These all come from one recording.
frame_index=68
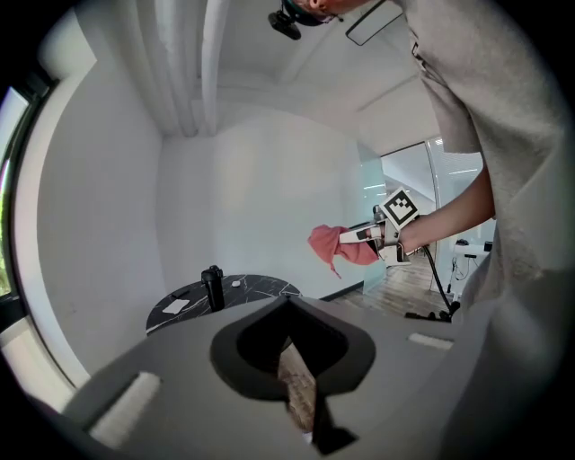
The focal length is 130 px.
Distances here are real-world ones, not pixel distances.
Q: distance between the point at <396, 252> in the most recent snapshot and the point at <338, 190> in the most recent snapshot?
around 157.7 cm
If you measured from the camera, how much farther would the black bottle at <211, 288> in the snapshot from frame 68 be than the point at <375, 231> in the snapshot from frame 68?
around 26.4 cm
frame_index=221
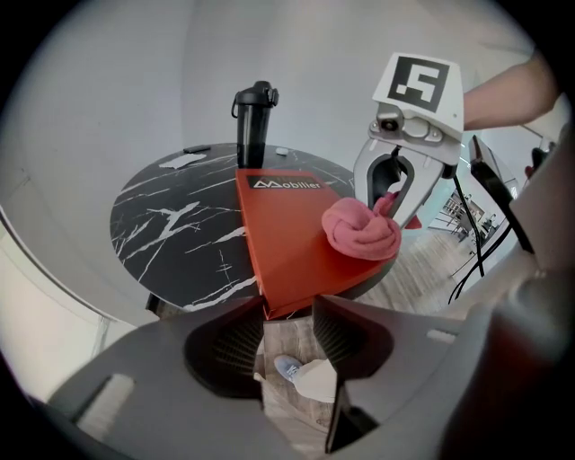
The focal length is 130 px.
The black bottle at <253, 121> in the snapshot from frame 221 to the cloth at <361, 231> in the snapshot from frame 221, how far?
around 31.9 cm
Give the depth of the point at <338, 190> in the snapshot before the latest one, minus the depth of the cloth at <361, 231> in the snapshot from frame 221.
155.6 cm
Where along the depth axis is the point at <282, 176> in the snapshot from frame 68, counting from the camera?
around 134.4 cm
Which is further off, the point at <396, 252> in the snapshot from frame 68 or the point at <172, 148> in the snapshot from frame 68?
the point at <172, 148> in the snapshot from frame 68
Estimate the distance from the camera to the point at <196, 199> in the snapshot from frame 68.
around 103.3 cm
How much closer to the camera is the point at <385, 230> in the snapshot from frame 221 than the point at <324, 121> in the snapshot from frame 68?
146.0 cm
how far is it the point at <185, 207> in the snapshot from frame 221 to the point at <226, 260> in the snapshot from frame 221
around 12.8 cm
